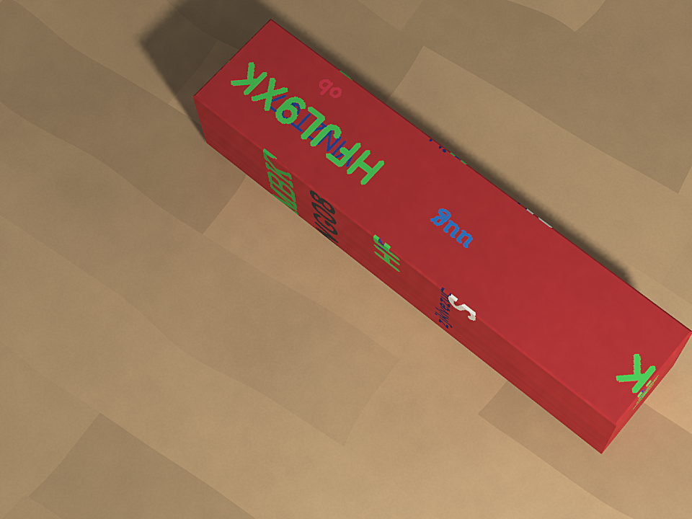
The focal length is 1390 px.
sensor-to-box at (440, 235) distance (cm):
46.8
Euclidean distance the spot at pixel (61, 31) to the box at (440, 235) (cm):
18.4
the spot at pixel (292, 169) camera distance (cm):
47.9
the spot at pixel (292, 169) distance from the spot at pixel (674, 267) (cm):
14.2
distance from camera to the spot at pixel (446, 329) (cm):
49.1
estimated depth of the spot at pixel (674, 267) (cm):
50.1
viewer distance to the spot at pixel (290, 114) (cm):
48.7
